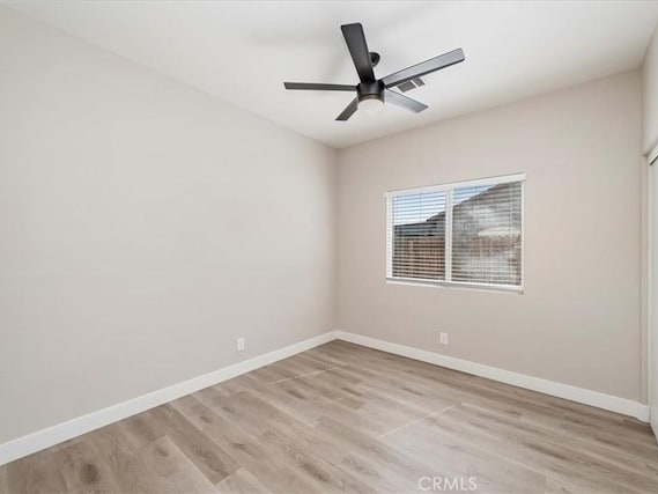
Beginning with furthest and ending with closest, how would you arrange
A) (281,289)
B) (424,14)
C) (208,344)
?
(281,289) > (208,344) > (424,14)

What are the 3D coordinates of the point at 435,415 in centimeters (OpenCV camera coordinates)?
(84, 133, 238)

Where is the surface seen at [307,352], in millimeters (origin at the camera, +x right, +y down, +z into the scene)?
(-278, 1327, 3828)

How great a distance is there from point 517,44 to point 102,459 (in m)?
3.90

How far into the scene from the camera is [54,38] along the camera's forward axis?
206 cm

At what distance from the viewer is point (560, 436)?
2.10 m

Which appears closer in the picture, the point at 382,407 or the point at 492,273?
the point at 382,407

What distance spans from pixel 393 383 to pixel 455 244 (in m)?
1.62

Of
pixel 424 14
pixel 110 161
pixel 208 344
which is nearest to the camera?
pixel 424 14

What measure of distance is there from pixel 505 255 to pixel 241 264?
2.69 meters

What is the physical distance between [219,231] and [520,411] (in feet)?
10.0

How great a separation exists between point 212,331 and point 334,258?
2.02m

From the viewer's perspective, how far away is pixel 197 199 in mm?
2814

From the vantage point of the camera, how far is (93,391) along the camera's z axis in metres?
2.21

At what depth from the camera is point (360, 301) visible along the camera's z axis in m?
4.14

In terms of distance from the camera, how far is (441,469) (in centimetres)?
182

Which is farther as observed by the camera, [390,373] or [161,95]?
[390,373]

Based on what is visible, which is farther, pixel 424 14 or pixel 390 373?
pixel 390 373

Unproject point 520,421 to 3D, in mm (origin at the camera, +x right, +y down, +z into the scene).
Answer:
(1453, 1323, 2285)

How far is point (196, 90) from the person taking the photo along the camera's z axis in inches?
111

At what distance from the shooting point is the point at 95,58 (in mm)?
2227

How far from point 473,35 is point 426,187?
5.47ft

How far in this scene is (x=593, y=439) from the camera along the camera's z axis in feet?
6.79
